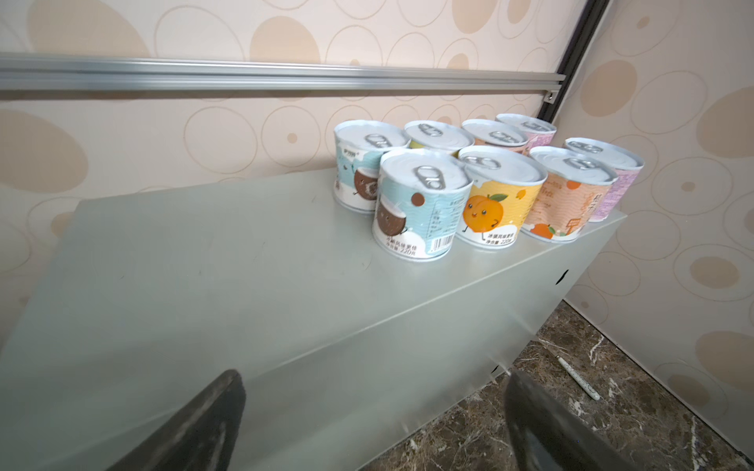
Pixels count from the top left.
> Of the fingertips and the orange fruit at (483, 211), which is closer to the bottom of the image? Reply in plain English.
The fingertips are nearer the bottom of the image than the orange fruit at (483, 211).
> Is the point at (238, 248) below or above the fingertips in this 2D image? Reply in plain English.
The point at (238, 248) appears above the fingertips in the 2D image.
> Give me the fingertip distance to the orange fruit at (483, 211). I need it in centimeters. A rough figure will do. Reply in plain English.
Straight-line range from the fingertips to the orange fruit at (483, 211): 17 centimetres.
